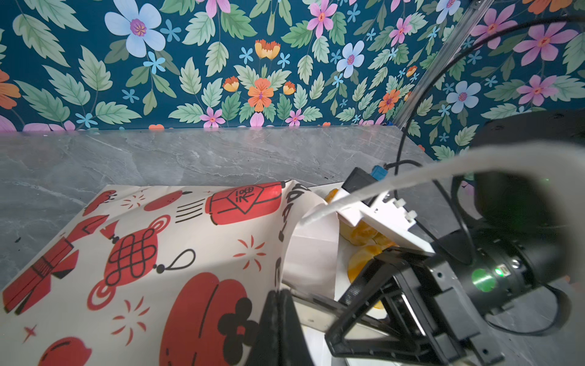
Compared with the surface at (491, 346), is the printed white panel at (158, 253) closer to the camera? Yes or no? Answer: No
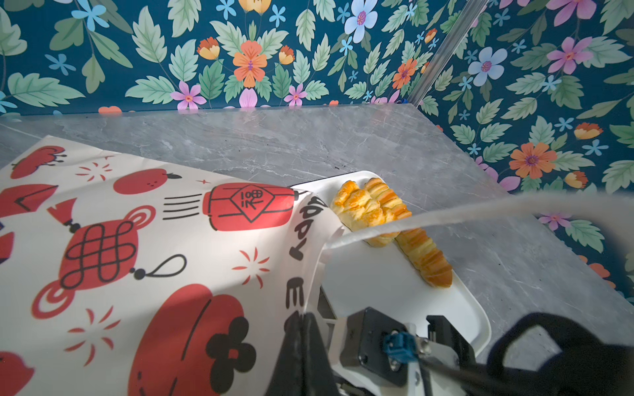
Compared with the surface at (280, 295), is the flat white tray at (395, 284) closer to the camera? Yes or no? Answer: No
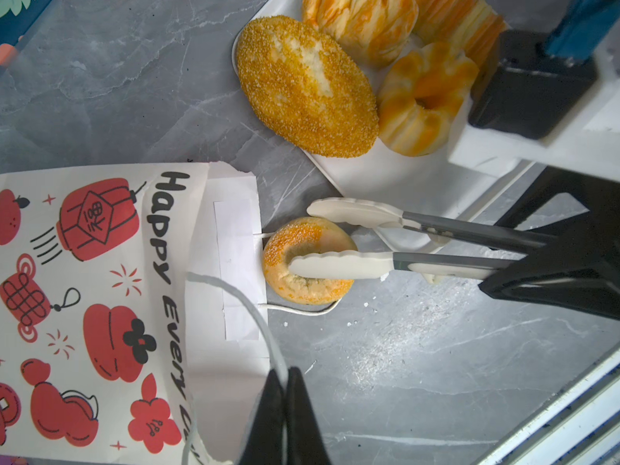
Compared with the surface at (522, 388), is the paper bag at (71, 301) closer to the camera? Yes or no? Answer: Yes
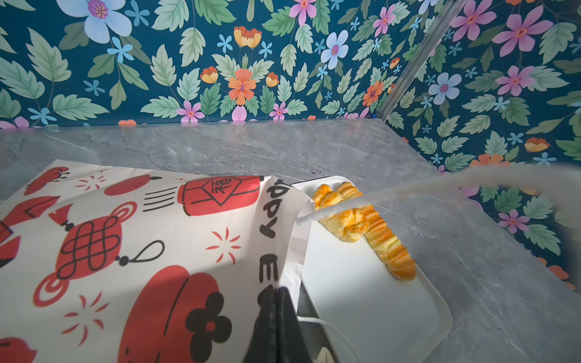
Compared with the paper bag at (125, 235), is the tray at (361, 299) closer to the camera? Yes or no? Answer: No
